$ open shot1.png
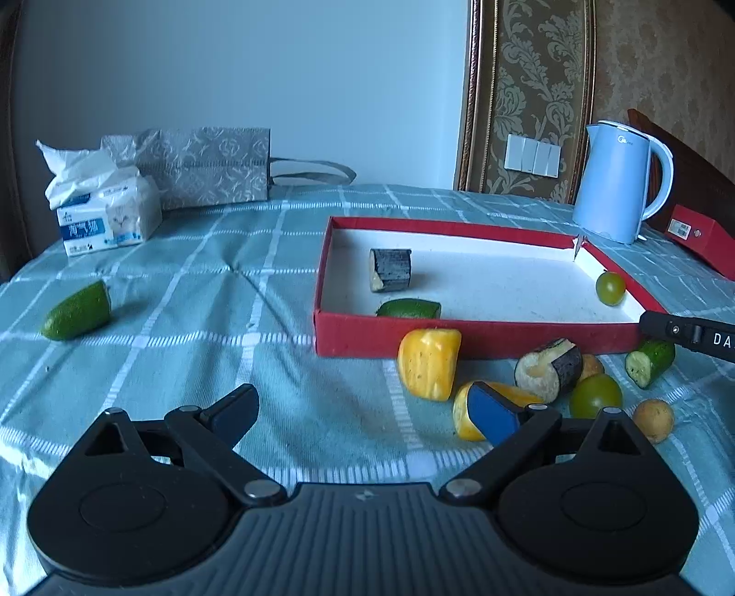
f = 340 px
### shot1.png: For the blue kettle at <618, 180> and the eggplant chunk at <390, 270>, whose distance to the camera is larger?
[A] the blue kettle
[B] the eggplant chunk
A

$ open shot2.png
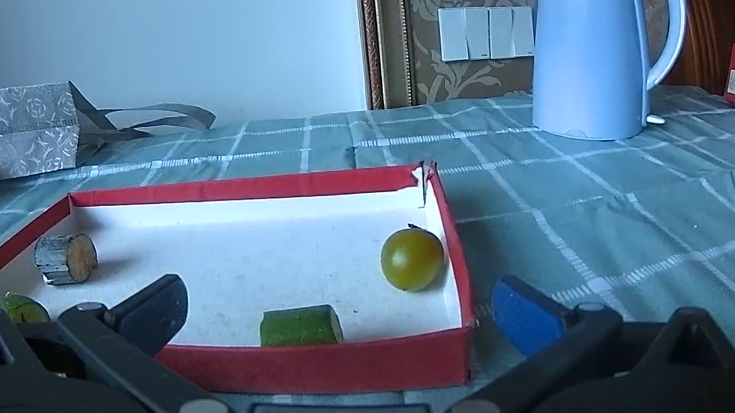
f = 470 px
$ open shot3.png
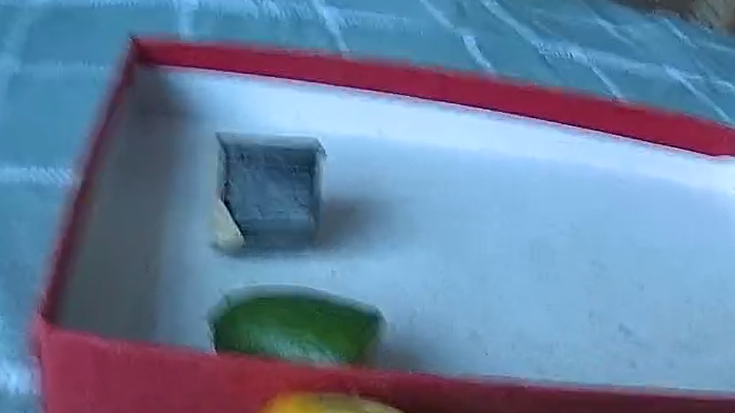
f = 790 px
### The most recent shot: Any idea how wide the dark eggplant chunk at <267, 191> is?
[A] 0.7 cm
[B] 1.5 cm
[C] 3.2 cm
C

